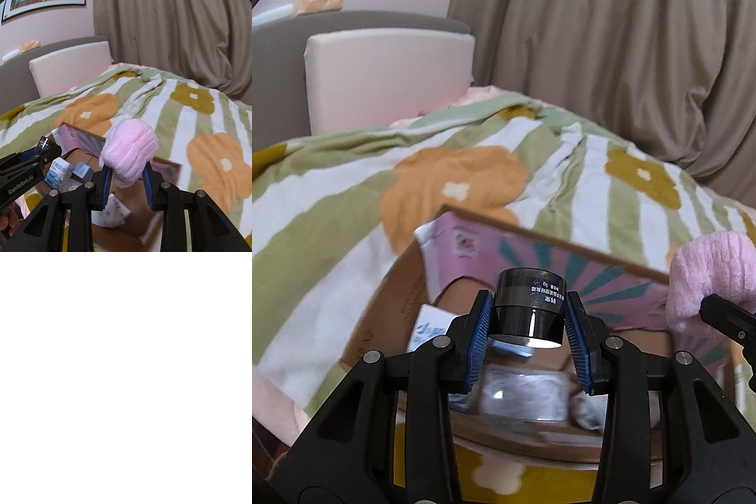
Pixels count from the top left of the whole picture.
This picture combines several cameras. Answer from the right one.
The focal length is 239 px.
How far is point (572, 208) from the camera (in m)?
0.443
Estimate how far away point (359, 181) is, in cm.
25.9
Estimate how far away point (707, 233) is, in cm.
49.6
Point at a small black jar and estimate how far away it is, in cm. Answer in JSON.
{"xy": [530, 310], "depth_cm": 9.6}
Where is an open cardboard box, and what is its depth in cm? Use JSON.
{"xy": [404, 294], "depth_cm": 17.8}
